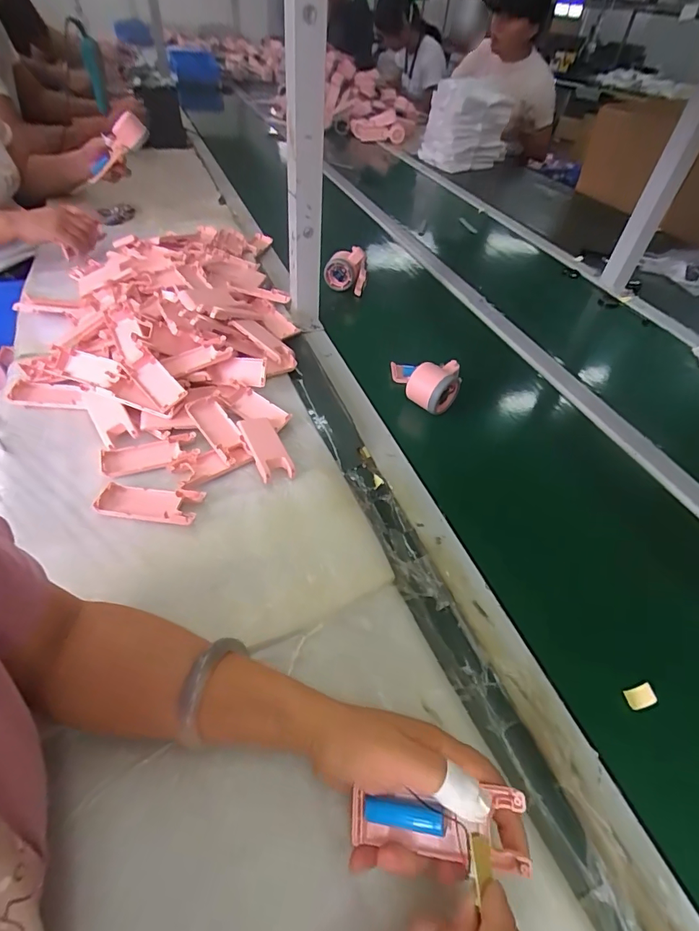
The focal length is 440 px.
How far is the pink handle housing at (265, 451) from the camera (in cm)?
52.6
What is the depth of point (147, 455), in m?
0.51
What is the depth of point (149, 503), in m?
0.46
